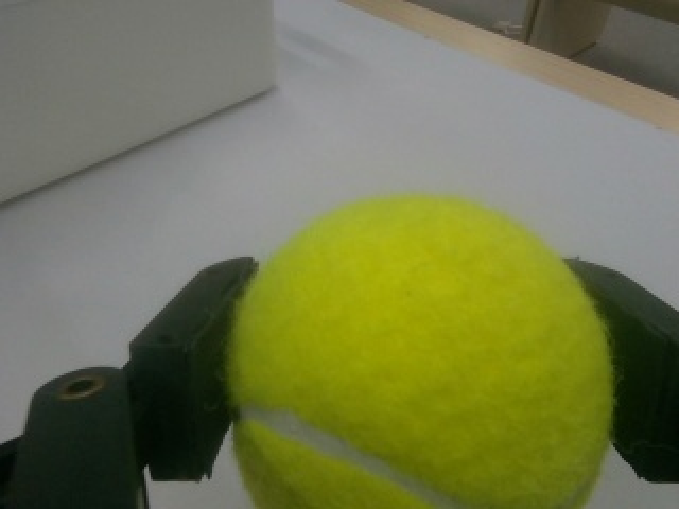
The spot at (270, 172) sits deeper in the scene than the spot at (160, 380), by 20.5 centimeters.
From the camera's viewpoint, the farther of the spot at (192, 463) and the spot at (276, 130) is the spot at (276, 130).
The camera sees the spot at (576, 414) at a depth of 6.1 centimeters.
